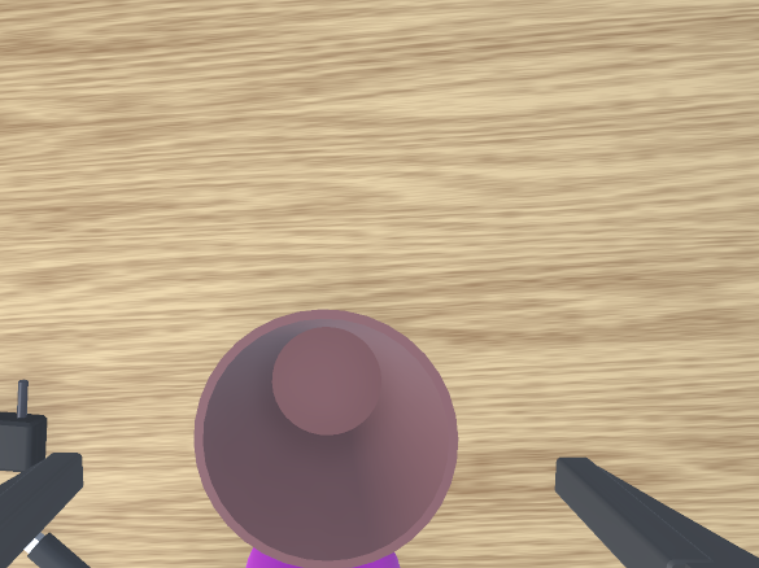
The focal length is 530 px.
### Where is the plug seen at (59, 563) relative to my fingertips, in my own frame?
Shift 12.6 cm left, 10.5 cm down and 12.5 cm forward.

### closer to the fingers: the spot at pixel (631, 353) or the cup seen at (326, 438)
Nearer: the cup seen at (326, 438)

### Horizontal alignment with the plug seen at (0, 435) requires moving which way, left or right?
From what I can see, left.

### wrist view, how much up or down to line the jaws with the spot at pixel (562, 555)?
10.2 cm down in the tool frame.

### how much to nudge the hand left or right for the spot at pixel (562, 555)
Looks like 12.0 cm right.

### If the gripper moves 5.6 cm in the direction it points, is it still short of the plug seen at (0, 435), or not? True or false?
true

### For alignment with the spot at pixel (113, 348), what lateral step should the arm take?
Best guess: 10.2 cm left.

### Approach-axis distance from fingertips to the spot at pixel (113, 348), please.
Around 14.2 cm forward.

